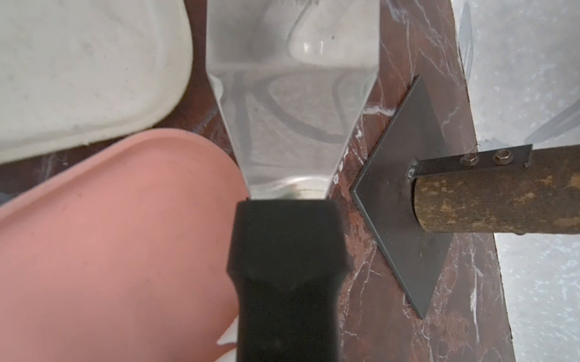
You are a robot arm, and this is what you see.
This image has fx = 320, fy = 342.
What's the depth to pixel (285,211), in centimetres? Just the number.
8.1
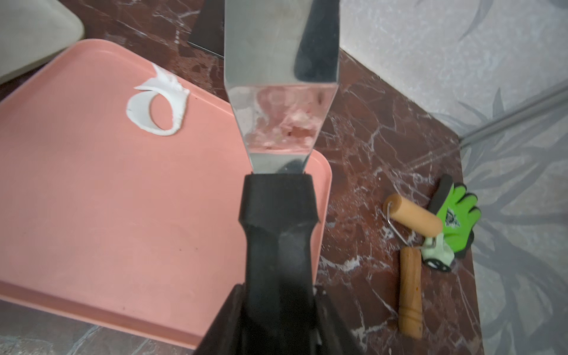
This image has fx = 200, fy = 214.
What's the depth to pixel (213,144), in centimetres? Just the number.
27.9
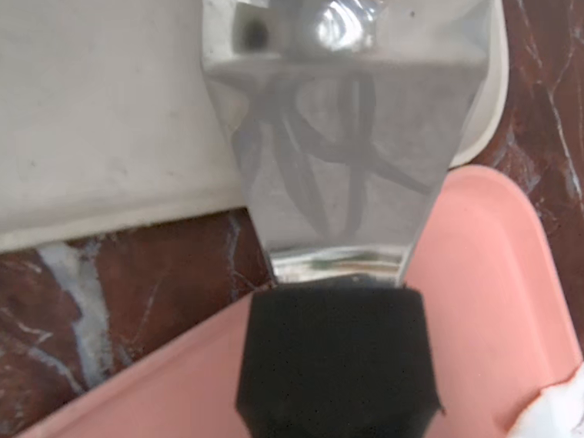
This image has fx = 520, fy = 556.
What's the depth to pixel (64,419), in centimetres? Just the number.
9.9
